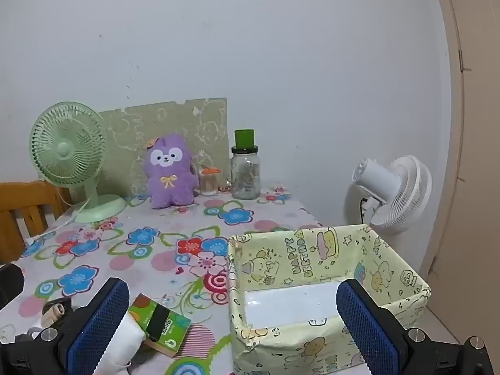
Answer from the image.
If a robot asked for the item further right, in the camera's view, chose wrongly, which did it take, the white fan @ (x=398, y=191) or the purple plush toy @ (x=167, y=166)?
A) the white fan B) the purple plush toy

B

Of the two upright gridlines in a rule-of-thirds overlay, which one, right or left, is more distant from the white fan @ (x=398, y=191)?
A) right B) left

B

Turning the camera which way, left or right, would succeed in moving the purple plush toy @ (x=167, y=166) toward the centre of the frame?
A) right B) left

B

